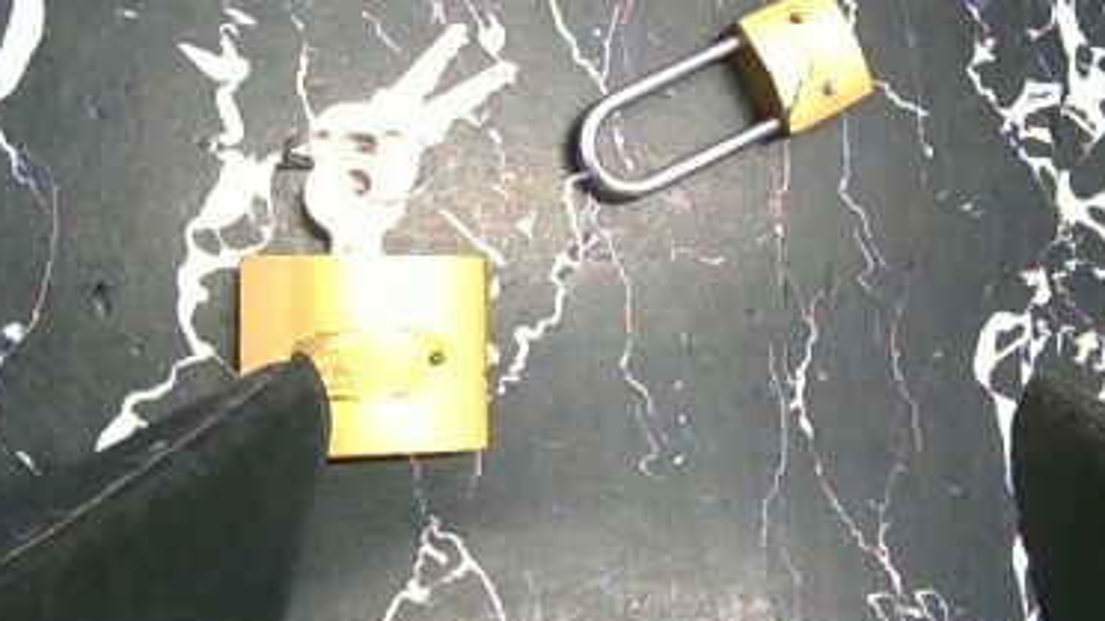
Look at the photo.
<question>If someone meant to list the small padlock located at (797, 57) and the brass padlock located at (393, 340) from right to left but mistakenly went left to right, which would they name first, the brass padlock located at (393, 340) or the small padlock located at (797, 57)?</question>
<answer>the brass padlock</answer>
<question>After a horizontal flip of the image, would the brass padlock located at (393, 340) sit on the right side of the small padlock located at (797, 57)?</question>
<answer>yes</answer>
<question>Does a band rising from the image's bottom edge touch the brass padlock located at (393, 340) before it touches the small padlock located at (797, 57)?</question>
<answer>yes</answer>
